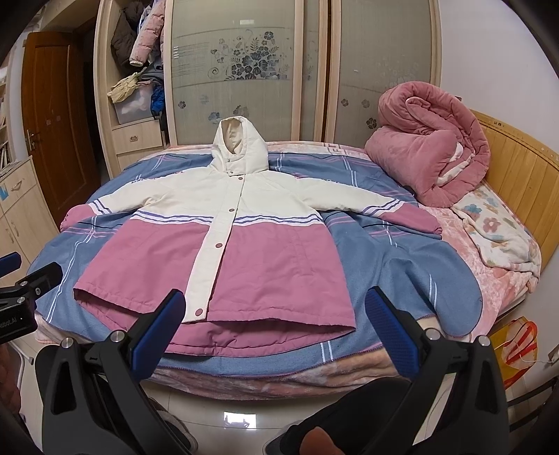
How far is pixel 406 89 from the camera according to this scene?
0.67m

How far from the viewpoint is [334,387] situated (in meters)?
0.34

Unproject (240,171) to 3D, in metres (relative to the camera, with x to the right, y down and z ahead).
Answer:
(-0.130, -0.203, 0.748)

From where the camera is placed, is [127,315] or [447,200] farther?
[447,200]

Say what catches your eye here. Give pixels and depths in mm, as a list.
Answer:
- sleeve (402, 213): 575 mm

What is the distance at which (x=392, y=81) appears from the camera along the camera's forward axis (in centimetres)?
101.6

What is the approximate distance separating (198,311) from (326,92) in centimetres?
133.7

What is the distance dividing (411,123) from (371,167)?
0.30 metres

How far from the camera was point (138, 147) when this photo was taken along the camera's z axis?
1240 mm

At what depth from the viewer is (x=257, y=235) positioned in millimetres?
475

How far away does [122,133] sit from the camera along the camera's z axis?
3.802 ft

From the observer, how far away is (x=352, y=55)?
3.052ft

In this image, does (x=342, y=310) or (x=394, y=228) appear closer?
(x=342, y=310)

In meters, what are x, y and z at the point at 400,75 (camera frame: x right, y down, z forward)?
(0.831, -1.016, 0.983)

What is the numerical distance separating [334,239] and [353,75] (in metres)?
1.15

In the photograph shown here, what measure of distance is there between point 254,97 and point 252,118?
137 mm

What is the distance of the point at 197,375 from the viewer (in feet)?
0.98
